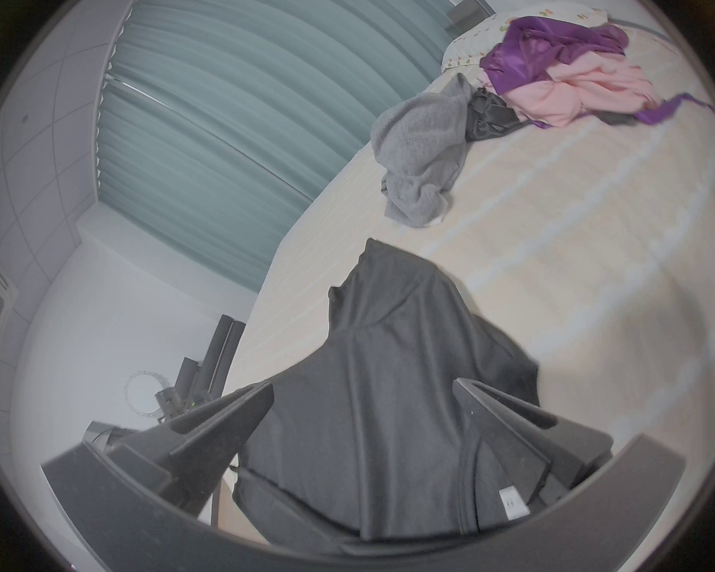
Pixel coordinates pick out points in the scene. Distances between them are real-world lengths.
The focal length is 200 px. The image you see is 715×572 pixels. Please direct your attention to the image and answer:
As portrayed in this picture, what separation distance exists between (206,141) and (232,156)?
26.1cm

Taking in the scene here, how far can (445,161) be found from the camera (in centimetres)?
24.6

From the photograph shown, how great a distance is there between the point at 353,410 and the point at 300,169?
61.46 inches

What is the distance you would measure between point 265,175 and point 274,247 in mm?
746

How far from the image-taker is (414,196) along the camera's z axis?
0.23m

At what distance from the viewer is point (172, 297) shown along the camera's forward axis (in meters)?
1.83

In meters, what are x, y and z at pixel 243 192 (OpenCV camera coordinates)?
(-0.956, -0.787, 1.454)

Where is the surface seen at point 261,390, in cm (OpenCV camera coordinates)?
(-4.3, 4.7, 7.9)

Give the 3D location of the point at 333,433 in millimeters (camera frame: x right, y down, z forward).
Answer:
(-28, 174, 205)

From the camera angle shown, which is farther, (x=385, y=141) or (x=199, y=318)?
(x=199, y=318)

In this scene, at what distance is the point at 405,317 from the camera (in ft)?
0.67

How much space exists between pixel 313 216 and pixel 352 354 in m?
0.85

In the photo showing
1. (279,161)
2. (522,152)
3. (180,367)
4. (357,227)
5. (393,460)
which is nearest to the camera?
(393,460)

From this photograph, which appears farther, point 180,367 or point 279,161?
point 180,367

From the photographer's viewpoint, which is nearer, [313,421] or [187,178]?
[313,421]

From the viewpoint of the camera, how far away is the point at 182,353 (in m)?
1.74

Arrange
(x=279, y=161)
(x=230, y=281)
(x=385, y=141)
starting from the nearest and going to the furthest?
(x=385, y=141) < (x=279, y=161) < (x=230, y=281)

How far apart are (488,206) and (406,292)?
13.6 cm

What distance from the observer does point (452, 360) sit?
0.14m

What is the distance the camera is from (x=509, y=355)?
0.11m

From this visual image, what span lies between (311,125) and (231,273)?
76.48 inches

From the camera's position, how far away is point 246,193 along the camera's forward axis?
1.47 metres

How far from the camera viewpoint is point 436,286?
180 millimetres
